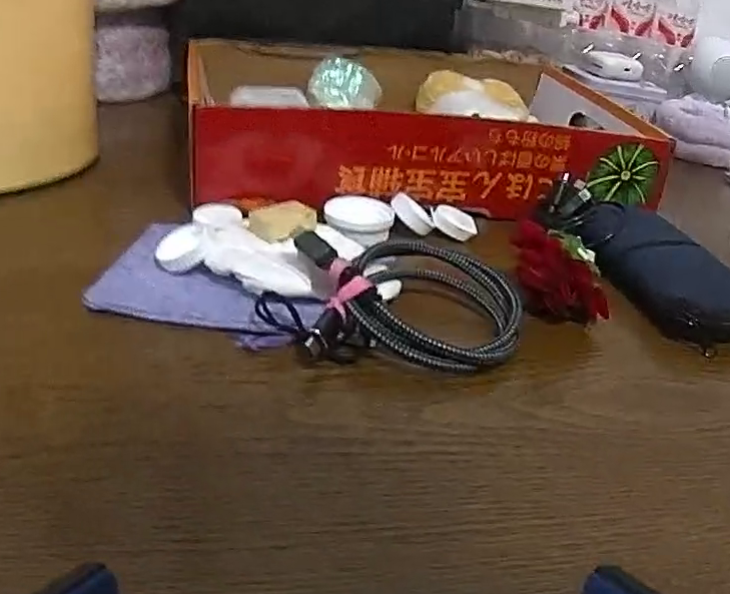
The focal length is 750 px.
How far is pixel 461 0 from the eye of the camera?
66.1 cm

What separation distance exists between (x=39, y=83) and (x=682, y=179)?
0.550 meters

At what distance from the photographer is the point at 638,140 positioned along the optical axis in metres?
0.472

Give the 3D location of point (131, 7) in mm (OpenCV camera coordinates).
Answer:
(-208, -268, 620)

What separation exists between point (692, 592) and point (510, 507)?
7.2 centimetres

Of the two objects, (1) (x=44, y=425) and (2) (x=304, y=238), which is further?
(2) (x=304, y=238)

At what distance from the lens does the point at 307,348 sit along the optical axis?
12.53 inches

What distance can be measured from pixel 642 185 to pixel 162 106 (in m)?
0.420

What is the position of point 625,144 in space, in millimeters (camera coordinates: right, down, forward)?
(173, -105, 472)

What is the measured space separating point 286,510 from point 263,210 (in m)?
0.199

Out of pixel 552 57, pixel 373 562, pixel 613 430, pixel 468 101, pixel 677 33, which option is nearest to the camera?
pixel 373 562

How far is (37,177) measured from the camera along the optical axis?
0.463 metres

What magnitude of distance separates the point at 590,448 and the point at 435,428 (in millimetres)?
64

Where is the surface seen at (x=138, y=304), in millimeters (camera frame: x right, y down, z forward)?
(-105, 2, 336)

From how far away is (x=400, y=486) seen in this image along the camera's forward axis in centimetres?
25.7

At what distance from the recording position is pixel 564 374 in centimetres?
33.1

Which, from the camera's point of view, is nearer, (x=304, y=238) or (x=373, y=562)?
(x=373, y=562)

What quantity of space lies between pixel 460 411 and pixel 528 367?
5.3 cm

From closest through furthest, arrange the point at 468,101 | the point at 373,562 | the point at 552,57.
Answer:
the point at 373,562 < the point at 468,101 < the point at 552,57

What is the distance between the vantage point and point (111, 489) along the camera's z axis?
24.0 centimetres

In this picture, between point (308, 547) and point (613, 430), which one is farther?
point (613, 430)

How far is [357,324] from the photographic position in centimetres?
31.9

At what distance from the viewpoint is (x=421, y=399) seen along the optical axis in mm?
303
